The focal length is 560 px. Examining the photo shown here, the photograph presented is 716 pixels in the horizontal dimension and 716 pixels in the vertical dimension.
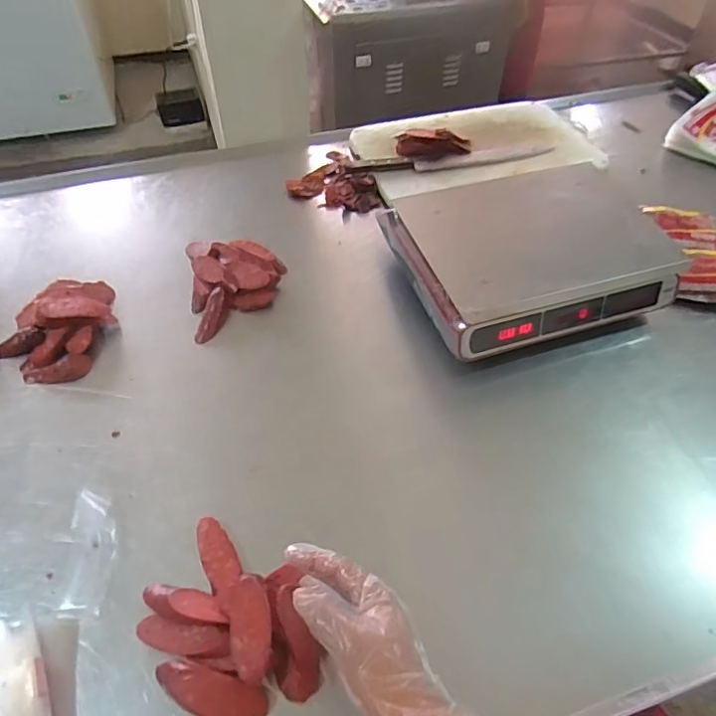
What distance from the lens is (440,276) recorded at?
73.0 cm

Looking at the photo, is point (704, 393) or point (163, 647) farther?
point (704, 393)

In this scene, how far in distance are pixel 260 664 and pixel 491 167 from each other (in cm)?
90.9

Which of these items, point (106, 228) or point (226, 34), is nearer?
point (106, 228)

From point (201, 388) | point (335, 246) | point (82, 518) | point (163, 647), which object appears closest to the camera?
point (163, 647)

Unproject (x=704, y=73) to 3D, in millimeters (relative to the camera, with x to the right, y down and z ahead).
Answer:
(775, -637, 1246)

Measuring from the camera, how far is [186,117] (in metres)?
2.576

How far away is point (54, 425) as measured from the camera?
70.4 centimetres

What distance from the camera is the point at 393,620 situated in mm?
464

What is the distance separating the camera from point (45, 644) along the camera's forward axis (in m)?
0.541

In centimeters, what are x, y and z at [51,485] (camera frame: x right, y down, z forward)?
(-35.8, 14.9, 65.0)

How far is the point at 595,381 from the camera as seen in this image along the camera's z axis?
0.773 metres

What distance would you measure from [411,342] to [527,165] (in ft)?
1.570

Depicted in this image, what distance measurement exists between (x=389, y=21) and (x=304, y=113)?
1.294 feet

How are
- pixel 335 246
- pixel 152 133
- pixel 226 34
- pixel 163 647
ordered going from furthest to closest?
pixel 152 133 → pixel 226 34 → pixel 335 246 → pixel 163 647

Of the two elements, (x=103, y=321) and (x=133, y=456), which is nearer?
(x=133, y=456)

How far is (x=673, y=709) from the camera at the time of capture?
1245mm

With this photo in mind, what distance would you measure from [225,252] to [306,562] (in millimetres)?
532

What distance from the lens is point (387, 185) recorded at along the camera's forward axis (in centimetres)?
100.2

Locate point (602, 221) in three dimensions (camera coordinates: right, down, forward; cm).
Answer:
(34.3, -19.2, 78.2)

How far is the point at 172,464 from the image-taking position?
0.663 m

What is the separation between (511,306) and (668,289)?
0.825ft

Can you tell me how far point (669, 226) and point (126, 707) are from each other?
97.2 centimetres
